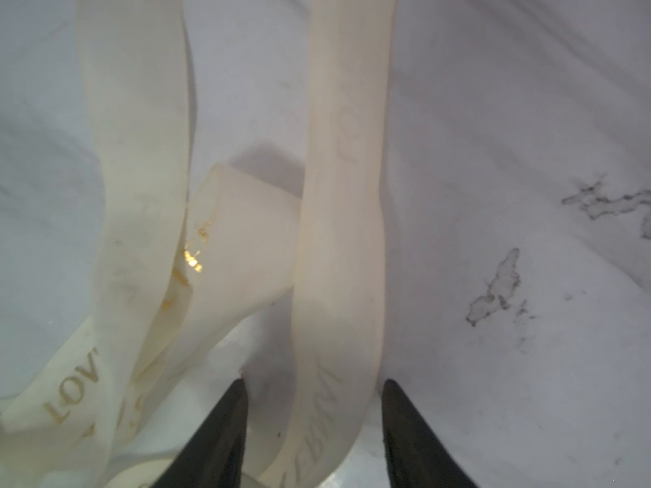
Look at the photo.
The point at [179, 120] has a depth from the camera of 0.08 m.
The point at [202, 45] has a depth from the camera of 0.08 m.
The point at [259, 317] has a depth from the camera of 0.09 m.
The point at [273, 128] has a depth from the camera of 0.08 m.
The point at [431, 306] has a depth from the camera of 0.10 m.
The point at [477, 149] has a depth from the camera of 0.09 m.
